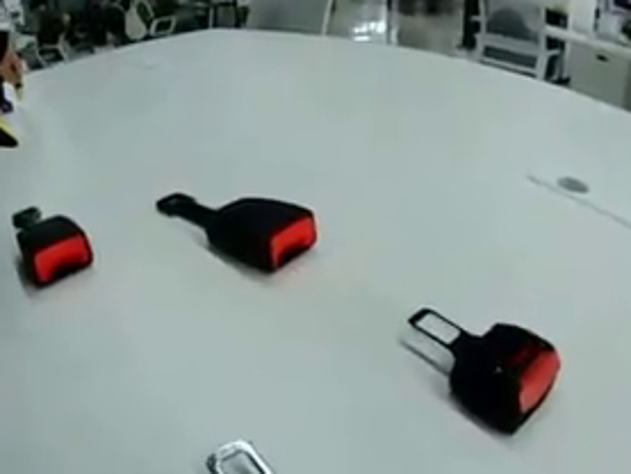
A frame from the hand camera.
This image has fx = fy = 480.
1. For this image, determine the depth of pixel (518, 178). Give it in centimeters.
48.7
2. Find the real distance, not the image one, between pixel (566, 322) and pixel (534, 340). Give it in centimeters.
8.2
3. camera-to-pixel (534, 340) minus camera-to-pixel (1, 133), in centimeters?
-8.3
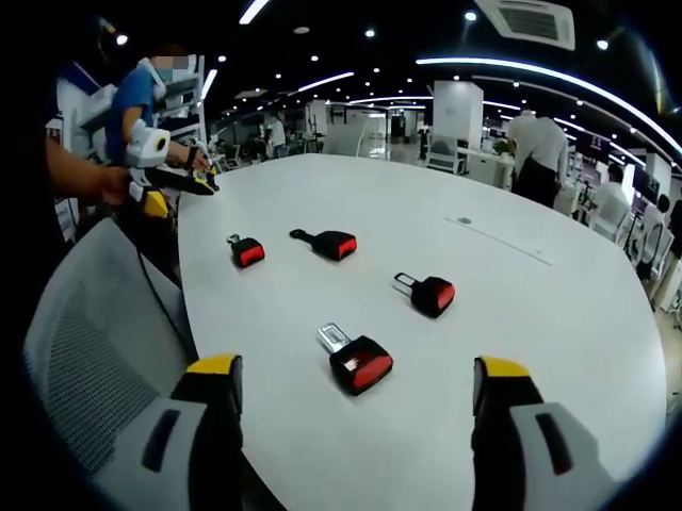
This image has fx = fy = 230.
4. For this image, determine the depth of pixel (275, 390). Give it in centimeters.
19.3
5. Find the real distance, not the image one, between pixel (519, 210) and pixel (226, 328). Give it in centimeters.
90.9
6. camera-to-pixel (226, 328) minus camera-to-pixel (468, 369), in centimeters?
5.6
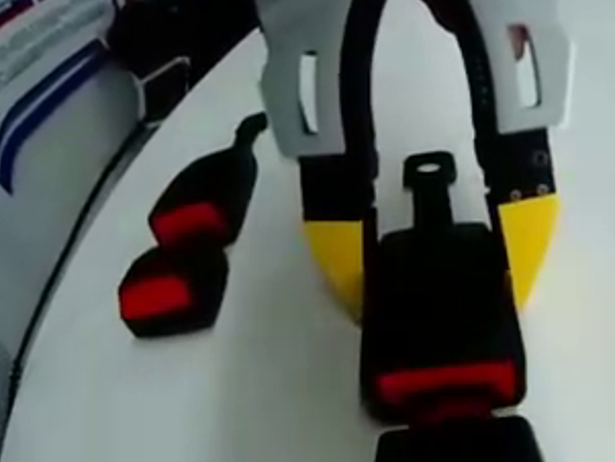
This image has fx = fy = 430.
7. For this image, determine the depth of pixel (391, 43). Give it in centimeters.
42.0
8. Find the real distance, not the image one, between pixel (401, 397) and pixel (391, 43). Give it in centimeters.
39.2
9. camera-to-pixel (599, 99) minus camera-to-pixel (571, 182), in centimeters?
5.6
